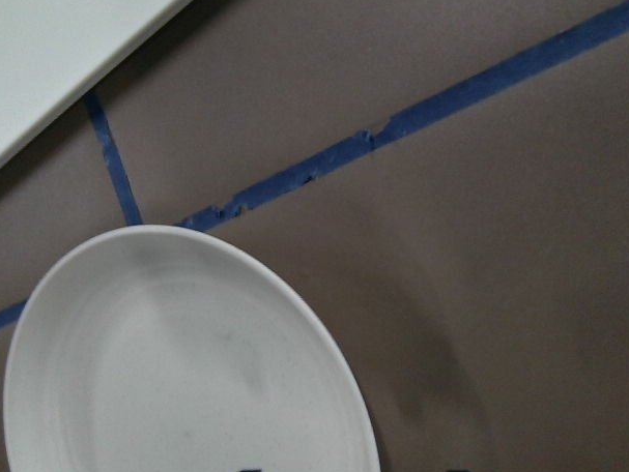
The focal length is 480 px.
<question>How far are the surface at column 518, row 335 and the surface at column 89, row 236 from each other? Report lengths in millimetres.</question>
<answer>My estimate is 208 millimetres.</answer>
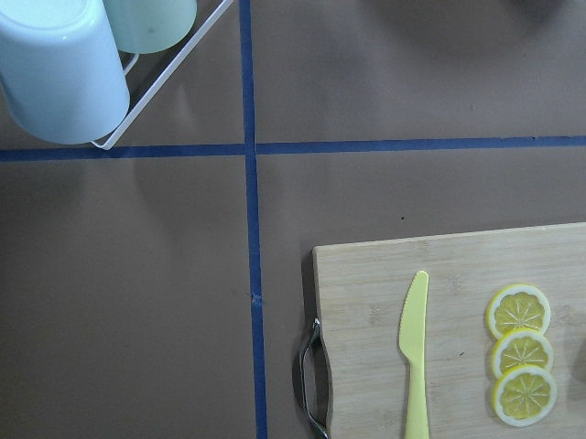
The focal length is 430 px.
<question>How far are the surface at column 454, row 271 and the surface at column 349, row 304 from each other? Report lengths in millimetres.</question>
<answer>My estimate is 101 millimetres.</answer>
